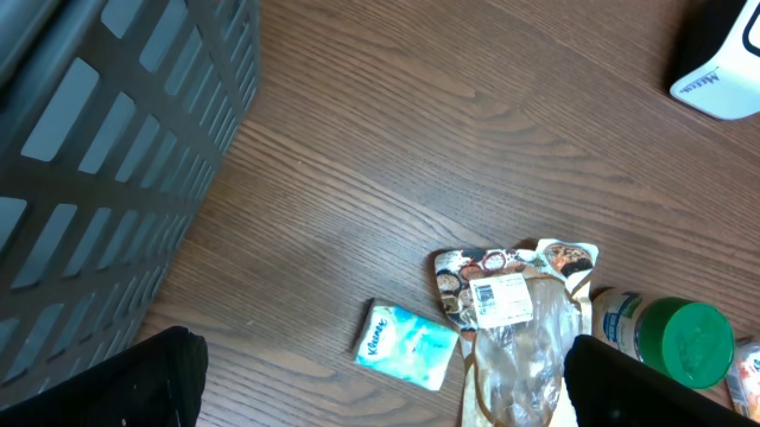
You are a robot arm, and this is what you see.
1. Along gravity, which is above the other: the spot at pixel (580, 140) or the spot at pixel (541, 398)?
The spot at pixel (541, 398) is higher.
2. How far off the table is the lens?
The camera is at 33.8 centimetres.
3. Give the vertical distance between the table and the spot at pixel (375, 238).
It's 0.0 centimetres up.
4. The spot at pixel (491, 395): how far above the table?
Its height is 2.0 centimetres.
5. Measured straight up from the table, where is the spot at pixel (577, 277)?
It's 1.6 centimetres up.
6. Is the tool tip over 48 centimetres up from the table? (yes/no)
no
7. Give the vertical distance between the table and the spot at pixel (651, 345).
It's 7.8 centimetres up.
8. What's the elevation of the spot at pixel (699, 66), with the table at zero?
It's 4.1 centimetres up.
